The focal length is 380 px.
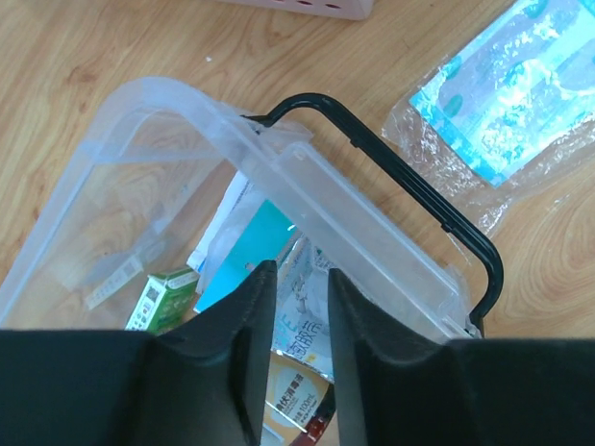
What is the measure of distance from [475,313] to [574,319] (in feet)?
0.348

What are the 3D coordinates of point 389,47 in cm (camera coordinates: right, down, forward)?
(4.9, -9.4, 19.9)

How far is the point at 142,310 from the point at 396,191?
17.2 centimetres

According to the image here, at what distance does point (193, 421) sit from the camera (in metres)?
0.056

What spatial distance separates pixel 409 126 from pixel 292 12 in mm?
92

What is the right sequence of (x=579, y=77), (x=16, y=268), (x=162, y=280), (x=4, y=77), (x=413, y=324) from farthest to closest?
(x=4, y=77) → (x=162, y=280) → (x=579, y=77) → (x=16, y=268) → (x=413, y=324)

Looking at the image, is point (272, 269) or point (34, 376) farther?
point (272, 269)

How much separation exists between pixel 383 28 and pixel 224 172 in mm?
116

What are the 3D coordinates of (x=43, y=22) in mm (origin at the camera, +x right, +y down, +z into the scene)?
(-175, -138, 259)

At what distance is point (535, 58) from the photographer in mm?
179

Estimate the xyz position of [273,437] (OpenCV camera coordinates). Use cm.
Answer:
(-1.5, 13.0, 22.5)

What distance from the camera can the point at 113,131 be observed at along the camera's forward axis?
0.383ft

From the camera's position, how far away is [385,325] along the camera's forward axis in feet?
0.283

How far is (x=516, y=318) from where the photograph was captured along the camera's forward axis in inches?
8.09

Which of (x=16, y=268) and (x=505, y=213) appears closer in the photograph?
(x=16, y=268)

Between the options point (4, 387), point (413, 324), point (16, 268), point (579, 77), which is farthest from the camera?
point (579, 77)

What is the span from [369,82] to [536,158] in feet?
0.312

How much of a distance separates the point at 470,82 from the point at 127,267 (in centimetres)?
20.6

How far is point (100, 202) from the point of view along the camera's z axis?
0.448 feet

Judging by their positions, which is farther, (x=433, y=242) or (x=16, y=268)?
(x=433, y=242)

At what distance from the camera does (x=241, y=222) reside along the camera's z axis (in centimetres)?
18.6

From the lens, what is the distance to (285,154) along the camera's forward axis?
104mm

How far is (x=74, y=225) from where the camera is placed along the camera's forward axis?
135 mm
